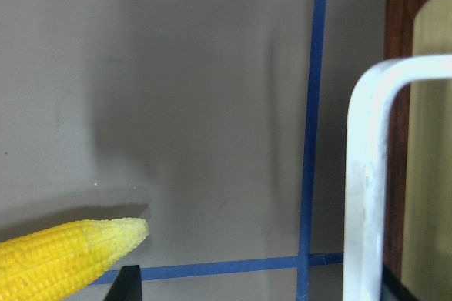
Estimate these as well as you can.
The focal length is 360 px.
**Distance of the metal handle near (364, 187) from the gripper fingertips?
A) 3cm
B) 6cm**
B

